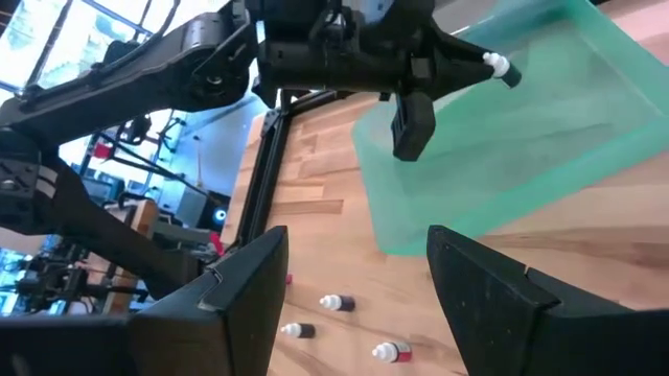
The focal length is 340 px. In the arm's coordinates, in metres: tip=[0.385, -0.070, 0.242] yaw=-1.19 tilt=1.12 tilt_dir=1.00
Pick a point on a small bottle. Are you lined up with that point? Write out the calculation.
Small bottle: at (391, 351)
Going straight down, the gripper lands at: (605, 308)
Gap right in the picture ≈ -0.176 m
Gap up in the picture ≈ -0.028 m
Picture right, in the arm's axes = (cos(yaw), sin(yaw)) = (cos(-1.19), sin(-1.19)) = (0.372, -0.928)
Picture up, in the arm's axes = (-sin(yaw), cos(yaw)) = (0.928, 0.372)
Move = gap right × picture right + gap up × picture up = -0.176 × (0.372, -0.928) + (-0.028) × (0.928, 0.372) = (-0.091, 0.153) m
Target = tip + move = (0.385, -0.070) + (-0.091, 0.153) = (0.294, 0.083) m
Distance to move = √((-0.091)² + 0.153²) = 0.178 m
Lined up (within 0.02 m)? 0.178 ≥ 0.02, so no
